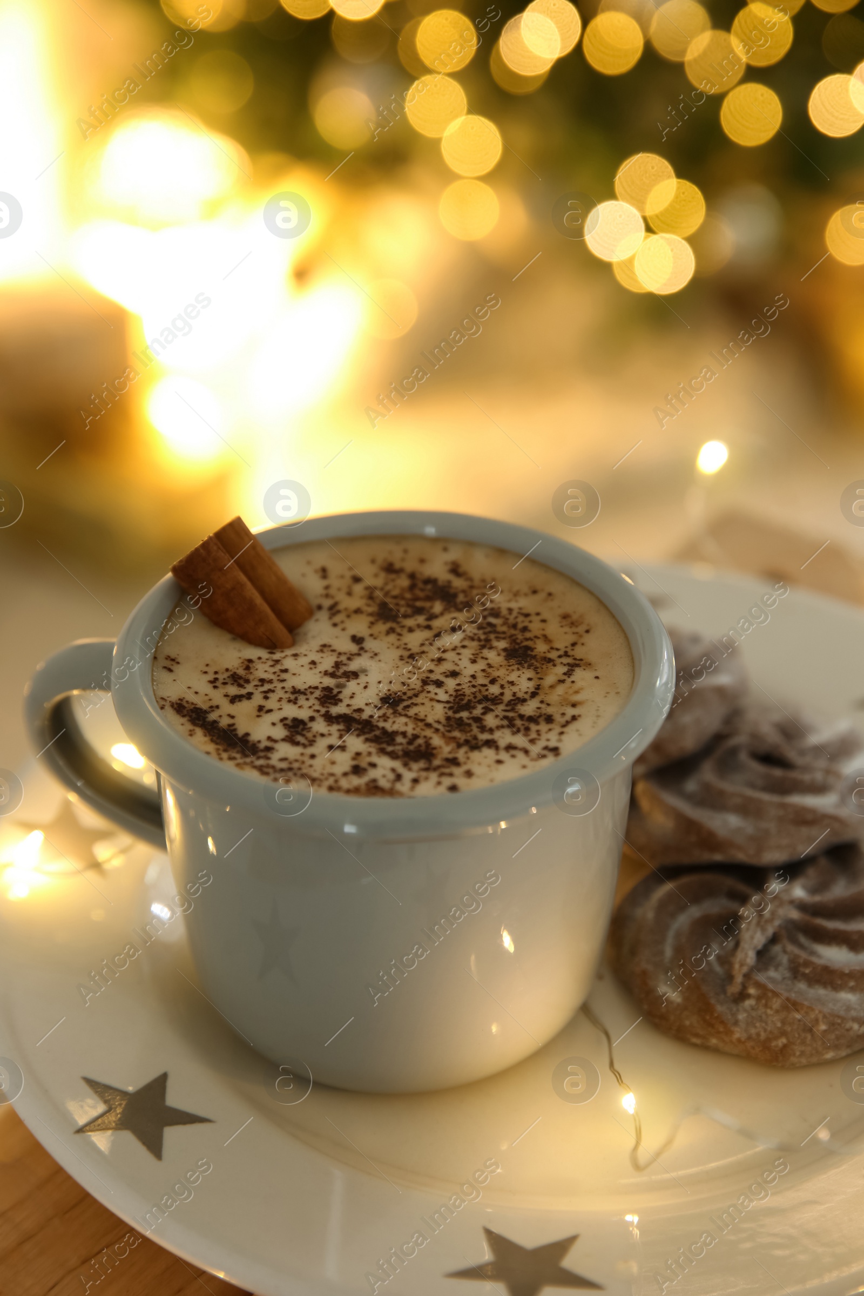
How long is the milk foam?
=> 7.7 centimeters
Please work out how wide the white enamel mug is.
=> 9.1 centimeters
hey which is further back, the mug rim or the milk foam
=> the milk foam
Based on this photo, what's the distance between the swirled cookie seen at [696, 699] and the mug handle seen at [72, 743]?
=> 11.6 centimeters
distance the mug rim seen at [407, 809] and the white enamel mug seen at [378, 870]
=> 1.1 centimeters
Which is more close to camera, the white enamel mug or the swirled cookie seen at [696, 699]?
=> the white enamel mug
